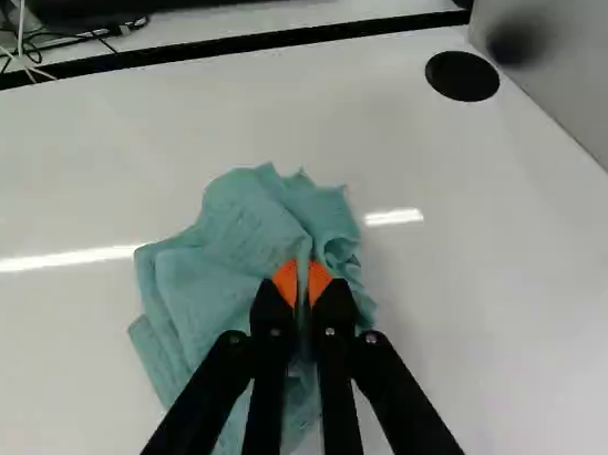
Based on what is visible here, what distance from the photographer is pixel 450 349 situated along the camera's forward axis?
21.0cm

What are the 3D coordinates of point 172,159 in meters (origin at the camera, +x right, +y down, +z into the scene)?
(-0.144, -0.074, 0.287)

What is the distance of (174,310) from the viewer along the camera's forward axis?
0.188 meters

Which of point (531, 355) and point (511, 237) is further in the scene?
point (511, 237)

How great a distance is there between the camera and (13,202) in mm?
269

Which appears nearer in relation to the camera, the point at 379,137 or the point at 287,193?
the point at 287,193

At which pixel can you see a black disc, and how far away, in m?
(462,76), 0.327 m

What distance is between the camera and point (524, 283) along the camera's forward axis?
0.229 meters

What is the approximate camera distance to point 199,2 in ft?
1.229

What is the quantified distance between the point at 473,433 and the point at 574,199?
0.784 ft

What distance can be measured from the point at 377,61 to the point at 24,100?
459mm

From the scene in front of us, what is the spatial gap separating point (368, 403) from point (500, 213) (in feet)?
0.693

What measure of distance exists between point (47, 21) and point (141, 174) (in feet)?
1.020

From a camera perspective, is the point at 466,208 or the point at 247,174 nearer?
the point at 247,174

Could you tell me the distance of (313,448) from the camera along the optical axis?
182 mm

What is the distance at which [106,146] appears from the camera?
295 millimetres

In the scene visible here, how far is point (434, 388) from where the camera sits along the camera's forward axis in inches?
7.84

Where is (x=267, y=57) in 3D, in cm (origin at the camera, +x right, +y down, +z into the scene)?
(-4.8, -22.6, 34.8)

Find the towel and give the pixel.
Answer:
(228, 266)
